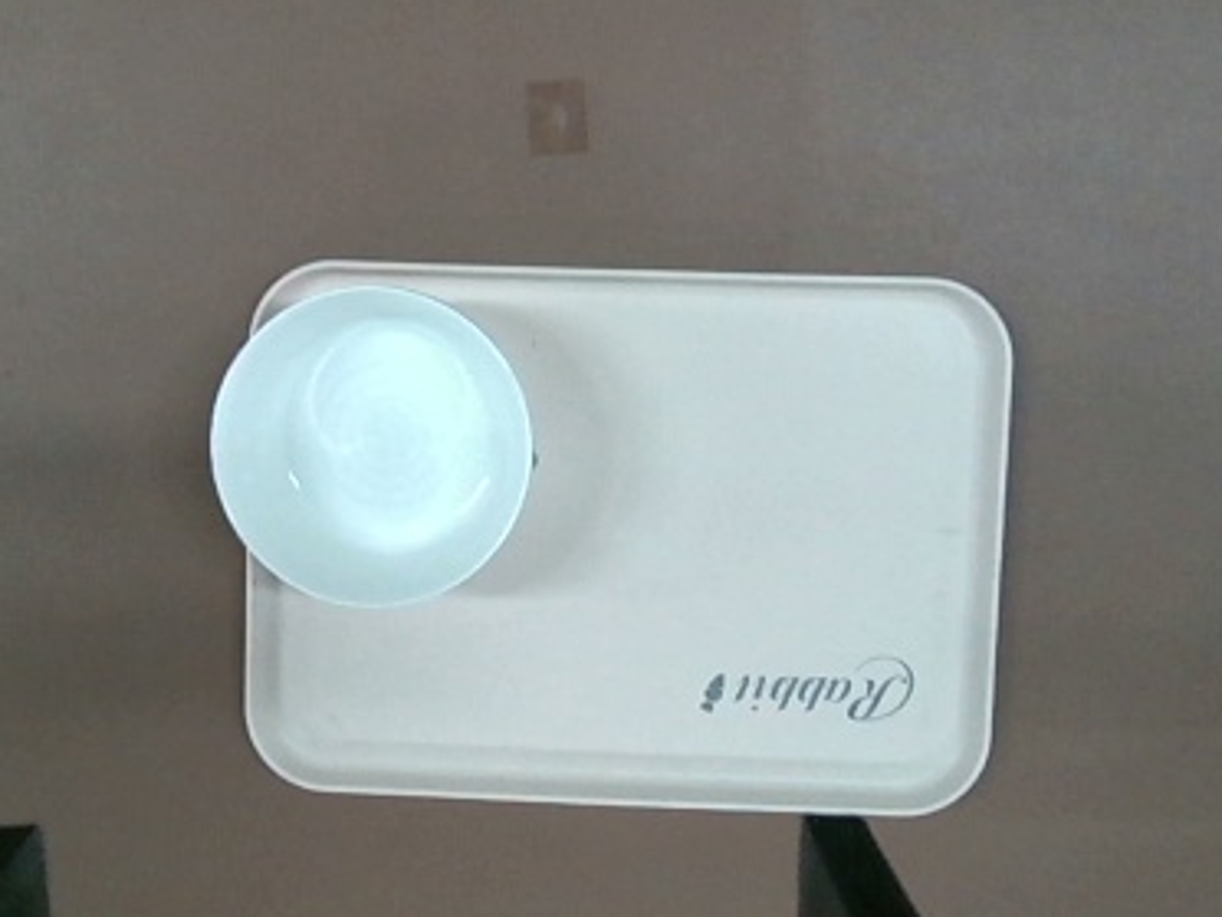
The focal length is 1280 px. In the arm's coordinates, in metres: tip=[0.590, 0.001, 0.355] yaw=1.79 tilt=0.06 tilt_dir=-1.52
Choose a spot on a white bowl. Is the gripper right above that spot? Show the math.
White bowl: pixel (372, 445)
Going straight down, the gripper lands at: (532, 457)
Error right in the picture ≈ -0.065 m
Error up in the picture ≈ 0.003 m
Picture right, in the arm's axes = (cos(yaw), sin(yaw)) = (cos(1.79), sin(1.79)) = (-0.217, 0.976)
Picture up, in the arm's axes = (-sin(yaw), cos(yaw)) = (-0.976, -0.217)
Move = error right × picture right + error up × picture up = -0.065 × (-0.217, 0.976) + 0.003 × (-0.976, -0.217) = (0.011, -0.064) m
New position = tip + move = (0.590, 0.001) + (0.011, -0.064) = (0.601, -0.063) m
Length of the move = √(0.011² + (-0.064)²) = 0.065 m
Lined up (within 0.02 m)? 0.065 ≥ 0.02, so no
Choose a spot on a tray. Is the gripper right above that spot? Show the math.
Tray: pixel (737, 596)
Going straight down, the gripper lands at: (532, 457)
Error right in the picture ≈ 0.081 m
Error up in the picture ≈ -0.063 m
Picture right, in the arm's axes = (cos(yaw), sin(yaw)) = (cos(1.79), sin(1.79)) = (-0.217, 0.976)
Picture up, in the arm's axes = (-sin(yaw), cos(yaw)) = (-0.976, -0.217)
Move = error right × picture right + error up × picture up = 0.081 × (-0.217, 0.976) + (-0.063) × (-0.976, -0.217) = (0.044, 0.093) m
New position = tip + move = (0.590, 0.001) + (0.044, 0.093) = (0.634, 0.094) m
Length of the move = √(0.044² + 0.093²) = 0.103 m
Lined up (within 0.02 m)? 0.103 ≥ 0.02, so no
